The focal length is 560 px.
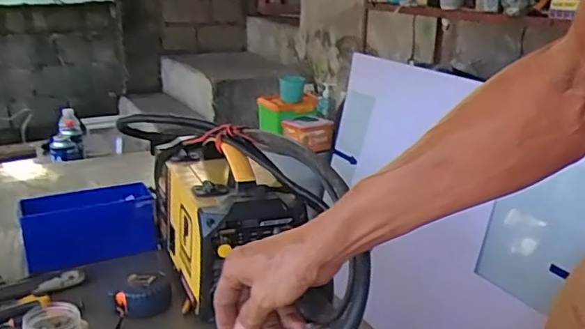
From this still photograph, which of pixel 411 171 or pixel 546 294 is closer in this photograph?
pixel 411 171

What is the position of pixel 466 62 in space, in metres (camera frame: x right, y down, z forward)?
(0.707, -0.415, 2.264)

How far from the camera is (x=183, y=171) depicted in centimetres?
86.5

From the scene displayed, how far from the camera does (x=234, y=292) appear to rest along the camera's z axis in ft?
1.66

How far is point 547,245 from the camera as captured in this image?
1.45 metres

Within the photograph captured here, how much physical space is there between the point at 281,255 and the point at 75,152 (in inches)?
51.61

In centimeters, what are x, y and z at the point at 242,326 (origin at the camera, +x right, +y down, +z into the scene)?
(-4.5, 14.5, 50.0)

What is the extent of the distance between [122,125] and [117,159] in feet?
1.54

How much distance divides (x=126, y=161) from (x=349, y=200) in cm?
111.1

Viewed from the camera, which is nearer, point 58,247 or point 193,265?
point 193,265

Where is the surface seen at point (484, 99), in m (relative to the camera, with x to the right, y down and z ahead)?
(0.141, -0.048, 0.410)

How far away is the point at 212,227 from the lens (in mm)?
706

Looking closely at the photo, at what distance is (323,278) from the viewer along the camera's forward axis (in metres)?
0.48

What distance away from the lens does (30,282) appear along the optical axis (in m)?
0.82

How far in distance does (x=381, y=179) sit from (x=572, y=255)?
1204 mm

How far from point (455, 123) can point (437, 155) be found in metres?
0.03

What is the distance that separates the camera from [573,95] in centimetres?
37.8

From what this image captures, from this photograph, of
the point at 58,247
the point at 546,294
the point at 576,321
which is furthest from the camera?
the point at 546,294

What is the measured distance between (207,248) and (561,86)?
1.555 ft

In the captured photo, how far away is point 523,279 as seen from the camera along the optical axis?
1549 mm

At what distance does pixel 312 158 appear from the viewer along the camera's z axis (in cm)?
65.4

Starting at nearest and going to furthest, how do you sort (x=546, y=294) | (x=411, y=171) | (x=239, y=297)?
1. (x=411, y=171)
2. (x=239, y=297)
3. (x=546, y=294)

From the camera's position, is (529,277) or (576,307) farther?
(529,277)
